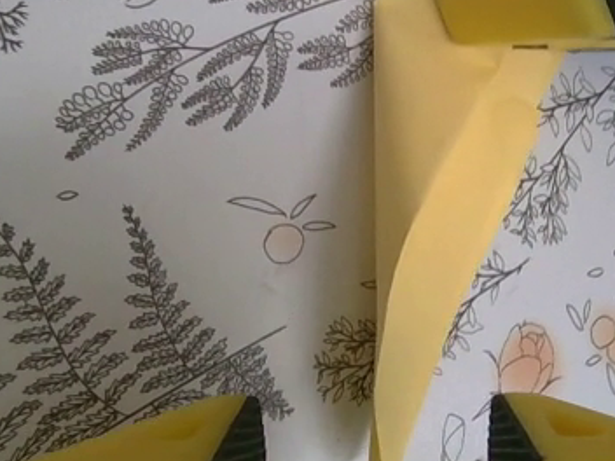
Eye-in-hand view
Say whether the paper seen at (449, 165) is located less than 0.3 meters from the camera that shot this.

yep

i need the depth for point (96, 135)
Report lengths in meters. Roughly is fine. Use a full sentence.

The depth at point (96, 135) is 0.12 meters.

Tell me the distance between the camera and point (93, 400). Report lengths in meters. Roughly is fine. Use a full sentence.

The depth of point (93, 400) is 0.12 meters.

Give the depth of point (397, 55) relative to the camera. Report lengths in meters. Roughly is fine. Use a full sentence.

The depth at point (397, 55) is 0.14 meters.

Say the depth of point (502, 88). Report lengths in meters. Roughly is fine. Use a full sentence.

Relative to the camera, point (502, 88) sits at a depth of 0.15 meters.

